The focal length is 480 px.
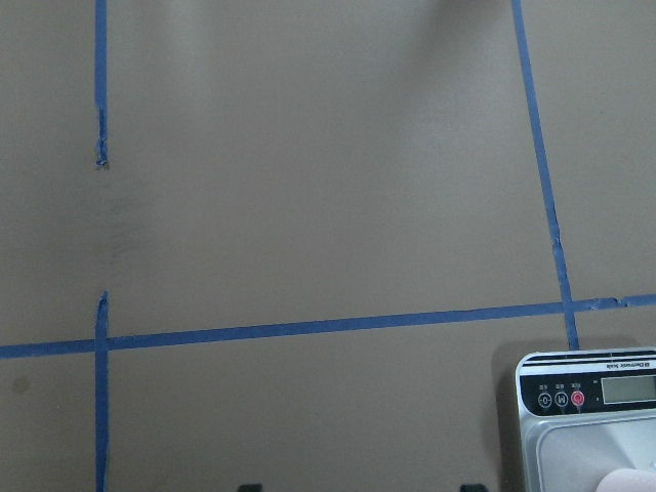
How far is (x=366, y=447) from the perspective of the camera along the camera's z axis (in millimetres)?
391

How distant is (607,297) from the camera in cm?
43.9

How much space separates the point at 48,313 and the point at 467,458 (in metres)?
0.36

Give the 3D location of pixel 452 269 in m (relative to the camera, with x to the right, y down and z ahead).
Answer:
(0.111, 0.018, 0.426)

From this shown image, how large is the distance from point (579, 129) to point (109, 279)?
454mm

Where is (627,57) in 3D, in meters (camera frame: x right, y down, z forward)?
(0.307, -0.196, 0.486)

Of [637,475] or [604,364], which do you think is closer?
[637,475]

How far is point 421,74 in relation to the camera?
45.6 centimetres

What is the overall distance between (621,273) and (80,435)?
0.49 m

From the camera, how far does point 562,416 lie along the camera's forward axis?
1.292 feet

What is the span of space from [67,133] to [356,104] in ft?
0.83

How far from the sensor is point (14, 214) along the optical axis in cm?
38.8

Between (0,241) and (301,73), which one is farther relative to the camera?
(301,73)

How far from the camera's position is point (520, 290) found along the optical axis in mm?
430

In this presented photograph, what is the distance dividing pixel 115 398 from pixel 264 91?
0.946 feet

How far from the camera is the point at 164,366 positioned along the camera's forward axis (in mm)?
383

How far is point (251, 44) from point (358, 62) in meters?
0.10

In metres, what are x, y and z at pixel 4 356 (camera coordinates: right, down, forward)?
(-0.252, 0.084, 0.370)

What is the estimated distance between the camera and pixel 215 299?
1.302ft

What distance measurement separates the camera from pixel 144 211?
0.40 metres
